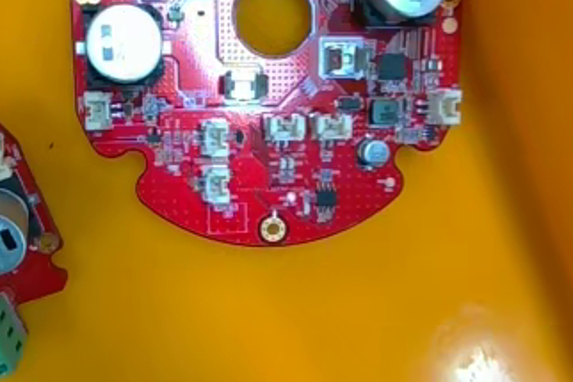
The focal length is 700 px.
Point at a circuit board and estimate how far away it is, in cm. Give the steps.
Position in the image: (217, 135)
Opposite edges: (73, 43), (458, 43)
Apparent size = 458 - 73 = 385 px
Physical size ≈ 9.1 cm
Distance from the camera = focal length · physical size / apparent size = 700 · 9.1 / 385 = 16.5 cm
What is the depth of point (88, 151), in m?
0.17
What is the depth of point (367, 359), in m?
0.21
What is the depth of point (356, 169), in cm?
17.1
